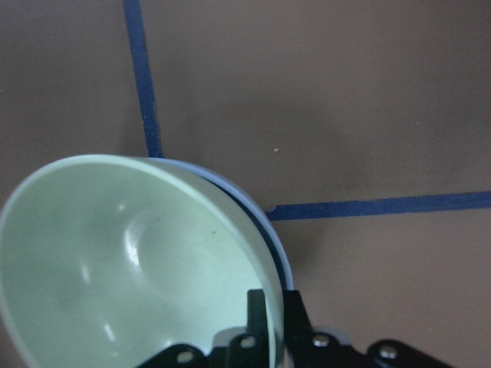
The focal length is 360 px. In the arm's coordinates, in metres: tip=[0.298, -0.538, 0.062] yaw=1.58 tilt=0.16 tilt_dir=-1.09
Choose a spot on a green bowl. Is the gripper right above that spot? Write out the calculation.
Green bowl: pixel (130, 260)
Where the gripper would land: (278, 273)
Error right in the picture ≈ -0.087 m
Error up in the picture ≈ 0.005 m
Picture right, in the arm's axes = (cos(yaw), sin(yaw)) = (cos(1.58), sin(1.58)) = (-0.009, 1.000)
Picture up, in the arm's axes = (-sin(yaw), cos(yaw)) = (-1.000, -0.009)
Move = error right × picture right + error up × picture up = -0.087 × (-0.009, 1.000) + 0.005 × (-1.000, -0.009) = (-0.004, -0.087) m
Goal = tip + move = (0.298, -0.538) + (-0.004, -0.087) = (0.294, -0.625) m
Distance to move = √((-0.004)² + (-0.087)²) = 0.087 m
Lined up (within 0.02 m)? 0.087 ≥ 0.02, so no
